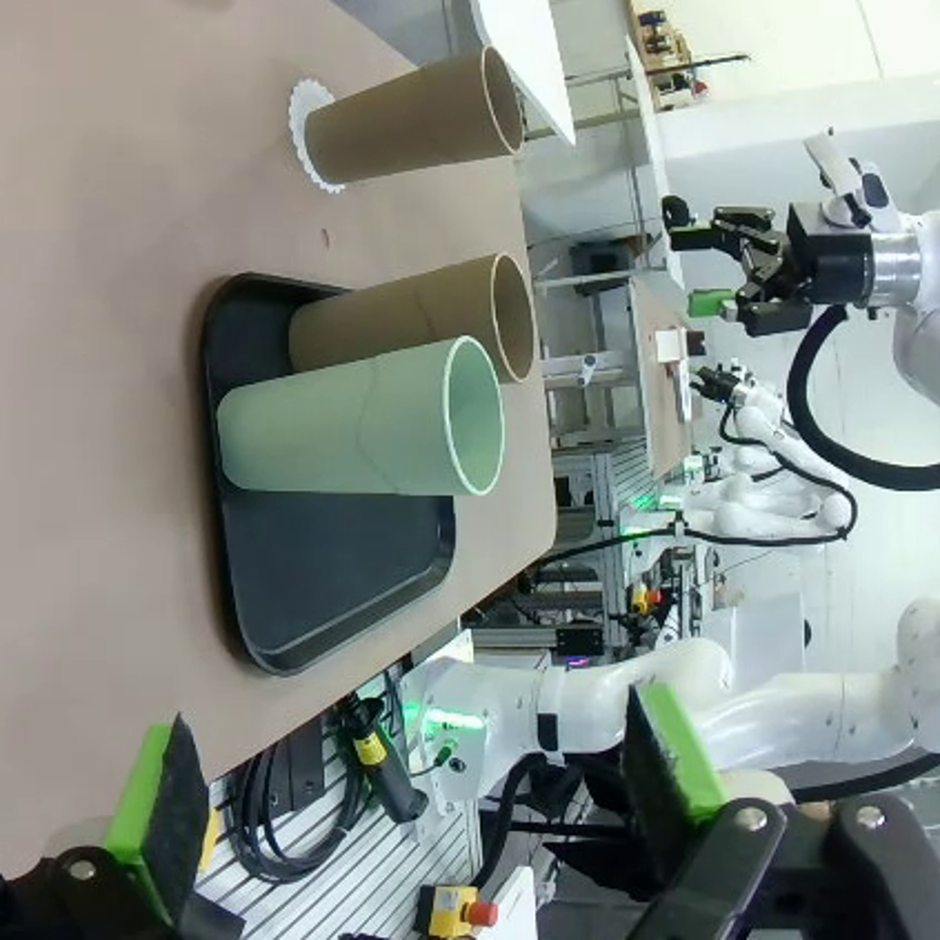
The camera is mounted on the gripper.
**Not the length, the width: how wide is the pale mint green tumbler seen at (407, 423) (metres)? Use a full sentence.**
In reality, the pale mint green tumbler seen at (407, 423) is 0.073 metres wide.

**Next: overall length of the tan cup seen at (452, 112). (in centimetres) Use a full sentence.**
The physical length of the tan cup seen at (452, 112) comes to roughly 16.7 centimetres.

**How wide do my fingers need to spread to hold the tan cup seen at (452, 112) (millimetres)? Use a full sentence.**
The tan cup seen at (452, 112) measures 71 millimetres across.

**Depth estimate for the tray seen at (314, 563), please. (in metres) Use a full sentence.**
The estimated depth of the tray seen at (314, 563) from the camera is 0.565 metres.

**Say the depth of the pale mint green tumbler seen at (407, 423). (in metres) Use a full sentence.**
Along the camera's viewing axis, the pale mint green tumbler seen at (407, 423) is 0.408 metres out.

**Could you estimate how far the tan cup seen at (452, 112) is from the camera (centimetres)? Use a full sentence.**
The tan cup seen at (452, 112) sits 54.3 centimetres from the camera.

